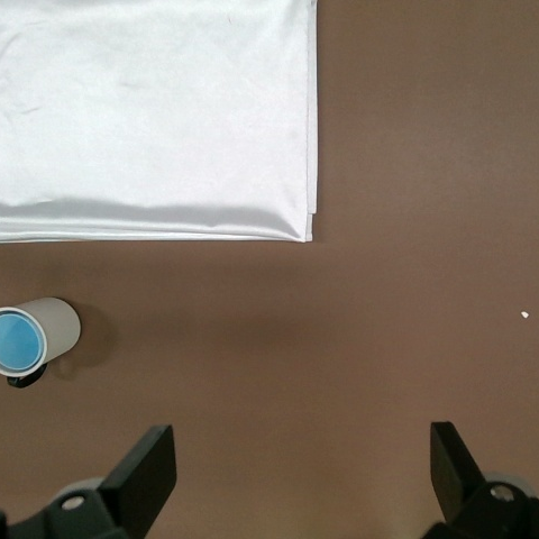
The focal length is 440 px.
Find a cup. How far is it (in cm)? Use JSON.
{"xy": [19, 337], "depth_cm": 56.8}
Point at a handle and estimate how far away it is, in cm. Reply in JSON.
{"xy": [19, 382], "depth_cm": 61.7}
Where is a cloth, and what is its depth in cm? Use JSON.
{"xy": [131, 118], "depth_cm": 59.7}
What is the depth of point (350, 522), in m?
0.670
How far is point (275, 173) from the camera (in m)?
0.592
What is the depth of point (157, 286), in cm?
63.2
